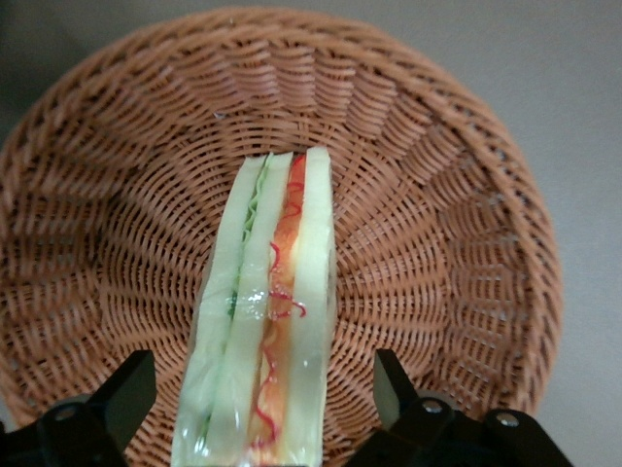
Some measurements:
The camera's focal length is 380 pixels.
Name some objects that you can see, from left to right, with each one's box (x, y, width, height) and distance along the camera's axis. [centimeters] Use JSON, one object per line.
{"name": "brown wicker basket", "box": [0, 8, 562, 458], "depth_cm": 21.2}
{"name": "wrapped sandwich", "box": [172, 148, 163, 319], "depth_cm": 13.4}

